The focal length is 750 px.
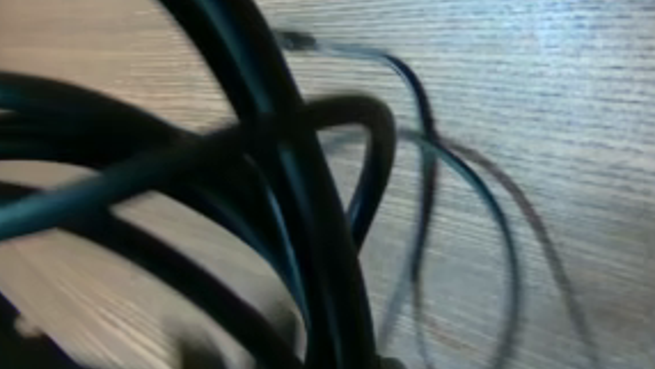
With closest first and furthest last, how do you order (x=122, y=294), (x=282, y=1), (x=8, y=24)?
(x=282, y=1) < (x=122, y=294) < (x=8, y=24)

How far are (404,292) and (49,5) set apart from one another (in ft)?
1.273

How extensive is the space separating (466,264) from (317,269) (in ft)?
0.582

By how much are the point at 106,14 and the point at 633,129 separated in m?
0.355

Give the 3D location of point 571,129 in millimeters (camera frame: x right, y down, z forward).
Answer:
(73, -17, 220)

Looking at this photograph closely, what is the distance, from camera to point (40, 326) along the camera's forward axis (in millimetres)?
607

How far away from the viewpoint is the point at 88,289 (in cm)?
52.4

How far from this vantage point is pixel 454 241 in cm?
26.1

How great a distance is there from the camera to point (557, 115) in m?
0.223

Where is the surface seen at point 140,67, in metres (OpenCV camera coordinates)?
(-0.109, -0.069, 0.433)

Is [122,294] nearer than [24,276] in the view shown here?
Yes

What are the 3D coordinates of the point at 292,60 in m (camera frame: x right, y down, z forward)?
(-0.015, -0.054, 0.323)

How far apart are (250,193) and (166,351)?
1.214 feet

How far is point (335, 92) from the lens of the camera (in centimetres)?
30.1

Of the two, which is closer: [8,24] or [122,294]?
[122,294]

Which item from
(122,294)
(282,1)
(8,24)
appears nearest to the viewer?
(282,1)

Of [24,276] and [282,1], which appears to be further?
[24,276]

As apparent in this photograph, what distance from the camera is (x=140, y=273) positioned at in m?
0.456

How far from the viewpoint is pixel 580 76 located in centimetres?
21.6

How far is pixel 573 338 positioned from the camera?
227 mm

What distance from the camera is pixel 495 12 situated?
0.776 feet

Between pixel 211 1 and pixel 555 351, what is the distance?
18.6 centimetres

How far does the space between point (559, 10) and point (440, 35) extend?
48 millimetres
